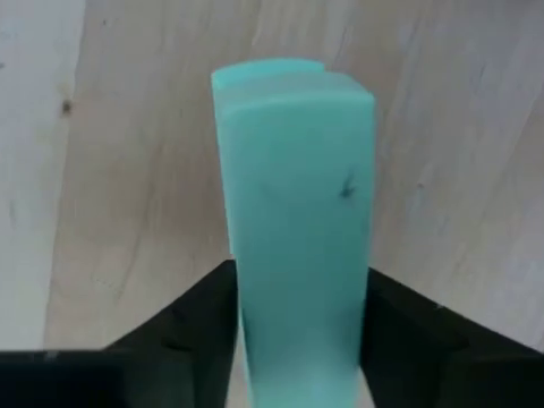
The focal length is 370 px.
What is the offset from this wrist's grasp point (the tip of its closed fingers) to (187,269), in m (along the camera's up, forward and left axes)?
(-0.002, 0.016, 0.034)

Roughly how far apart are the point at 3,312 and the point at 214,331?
0.098m

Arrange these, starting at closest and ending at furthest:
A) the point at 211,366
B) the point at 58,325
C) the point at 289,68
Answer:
the point at 211,366
the point at 289,68
the point at 58,325

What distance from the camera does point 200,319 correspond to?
6.9 centimetres

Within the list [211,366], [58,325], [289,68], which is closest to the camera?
[211,366]

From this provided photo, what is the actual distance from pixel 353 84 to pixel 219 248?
0.240 feet

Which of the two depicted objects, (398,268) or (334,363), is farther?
(398,268)

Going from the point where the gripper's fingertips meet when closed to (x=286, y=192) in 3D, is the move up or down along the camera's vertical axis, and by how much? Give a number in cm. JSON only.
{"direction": "up", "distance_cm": 2.3}

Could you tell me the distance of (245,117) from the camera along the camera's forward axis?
0.068 metres

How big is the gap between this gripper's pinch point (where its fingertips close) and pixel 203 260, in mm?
32

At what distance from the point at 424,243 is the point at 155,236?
0.094 meters

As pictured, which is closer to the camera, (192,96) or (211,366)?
(211,366)

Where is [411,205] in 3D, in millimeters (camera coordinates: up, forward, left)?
(-1, 128, -48)

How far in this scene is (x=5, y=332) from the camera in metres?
0.125

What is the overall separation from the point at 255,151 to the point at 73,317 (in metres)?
0.102

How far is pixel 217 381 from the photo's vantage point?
0.250ft

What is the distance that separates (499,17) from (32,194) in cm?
15.3

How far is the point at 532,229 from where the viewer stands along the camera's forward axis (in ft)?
0.444

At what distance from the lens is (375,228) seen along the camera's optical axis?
0.422 ft

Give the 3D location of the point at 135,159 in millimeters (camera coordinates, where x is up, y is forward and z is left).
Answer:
(14, 112, 43)

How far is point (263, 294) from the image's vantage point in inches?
3.16

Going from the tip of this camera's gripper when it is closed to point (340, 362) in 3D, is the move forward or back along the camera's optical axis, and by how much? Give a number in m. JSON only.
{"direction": "back", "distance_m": 0.021}

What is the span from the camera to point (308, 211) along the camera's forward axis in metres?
0.075

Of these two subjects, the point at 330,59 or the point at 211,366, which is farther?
the point at 330,59

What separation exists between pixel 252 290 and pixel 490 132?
3.80 inches

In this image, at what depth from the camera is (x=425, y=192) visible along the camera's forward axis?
0.127 metres

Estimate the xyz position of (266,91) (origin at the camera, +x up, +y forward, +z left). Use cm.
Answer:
(2.1, 6.9, 0.1)
